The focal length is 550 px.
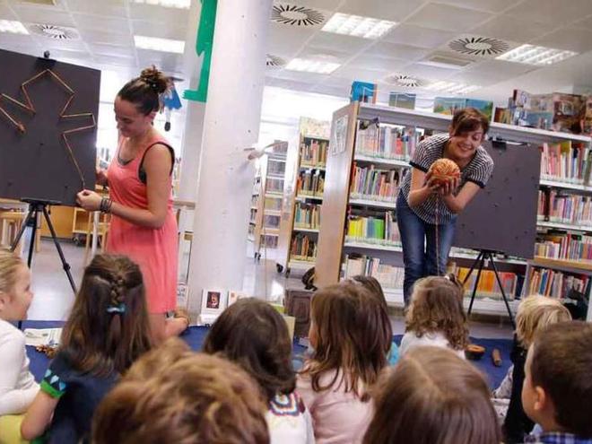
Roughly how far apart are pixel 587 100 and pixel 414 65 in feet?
10.2

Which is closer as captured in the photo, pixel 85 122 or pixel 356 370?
pixel 356 370

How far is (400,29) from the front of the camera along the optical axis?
6395 mm

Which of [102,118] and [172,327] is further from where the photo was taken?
[102,118]

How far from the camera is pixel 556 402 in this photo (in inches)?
43.4

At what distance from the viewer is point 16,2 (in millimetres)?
6168

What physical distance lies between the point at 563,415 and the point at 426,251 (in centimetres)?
176

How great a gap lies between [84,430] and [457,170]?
1867 mm

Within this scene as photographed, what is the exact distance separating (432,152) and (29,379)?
2.00 meters

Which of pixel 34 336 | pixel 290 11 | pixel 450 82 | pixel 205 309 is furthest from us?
pixel 450 82

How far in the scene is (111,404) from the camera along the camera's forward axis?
0.55 m

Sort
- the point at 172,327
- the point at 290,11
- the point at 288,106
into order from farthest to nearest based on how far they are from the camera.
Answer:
the point at 288,106 > the point at 290,11 > the point at 172,327

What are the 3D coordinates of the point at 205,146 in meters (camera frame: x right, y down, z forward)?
(-0.59, -0.49, 3.54)

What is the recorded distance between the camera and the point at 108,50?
8097 millimetres

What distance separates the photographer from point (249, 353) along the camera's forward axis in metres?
1.17

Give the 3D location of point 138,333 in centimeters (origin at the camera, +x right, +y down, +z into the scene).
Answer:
(-40, 28, 136)

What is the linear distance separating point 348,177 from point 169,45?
4.48m

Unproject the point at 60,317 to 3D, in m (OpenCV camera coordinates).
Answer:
(-1.51, 0.61, 3.41)

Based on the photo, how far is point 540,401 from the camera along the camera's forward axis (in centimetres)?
113

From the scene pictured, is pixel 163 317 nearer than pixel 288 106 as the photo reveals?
Yes

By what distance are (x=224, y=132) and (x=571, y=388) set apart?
275 cm

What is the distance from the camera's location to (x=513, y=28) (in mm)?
6091

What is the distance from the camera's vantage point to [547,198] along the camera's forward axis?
200 inches
